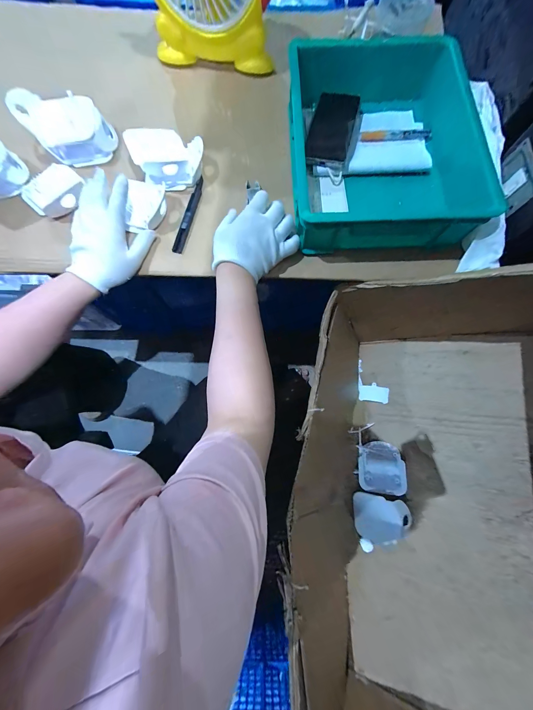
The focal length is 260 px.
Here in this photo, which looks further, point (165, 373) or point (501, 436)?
point (165, 373)

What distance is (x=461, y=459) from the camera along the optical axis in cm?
50.2

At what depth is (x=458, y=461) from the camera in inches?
19.85

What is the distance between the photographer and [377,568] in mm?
518

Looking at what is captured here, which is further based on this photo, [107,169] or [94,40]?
[94,40]

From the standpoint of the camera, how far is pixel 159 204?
399 mm

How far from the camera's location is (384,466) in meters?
0.55

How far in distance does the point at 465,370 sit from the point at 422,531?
328 millimetres

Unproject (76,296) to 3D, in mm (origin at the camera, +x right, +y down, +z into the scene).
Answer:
(-266, -82, 363)

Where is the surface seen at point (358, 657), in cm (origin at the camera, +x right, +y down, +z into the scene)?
(17.0, 55.9, 47.9)

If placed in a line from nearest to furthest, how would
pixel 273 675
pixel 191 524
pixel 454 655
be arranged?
1. pixel 191 524
2. pixel 454 655
3. pixel 273 675

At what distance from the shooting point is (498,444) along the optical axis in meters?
0.47

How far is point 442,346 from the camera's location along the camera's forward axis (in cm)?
54.8

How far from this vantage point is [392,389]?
0.59 metres

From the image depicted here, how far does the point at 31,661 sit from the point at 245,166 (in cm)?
56.0

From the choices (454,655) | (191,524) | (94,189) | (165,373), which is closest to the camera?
(191,524)

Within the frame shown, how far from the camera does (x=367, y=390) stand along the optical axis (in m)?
0.61

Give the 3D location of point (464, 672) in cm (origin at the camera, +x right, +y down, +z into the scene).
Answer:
(32.1, 51.7, 42.2)

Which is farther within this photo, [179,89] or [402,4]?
[179,89]

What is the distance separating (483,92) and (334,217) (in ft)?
1.12

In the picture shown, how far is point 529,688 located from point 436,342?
1.778ft

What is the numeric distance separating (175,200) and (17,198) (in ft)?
0.82

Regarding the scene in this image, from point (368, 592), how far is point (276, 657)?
0.928 feet
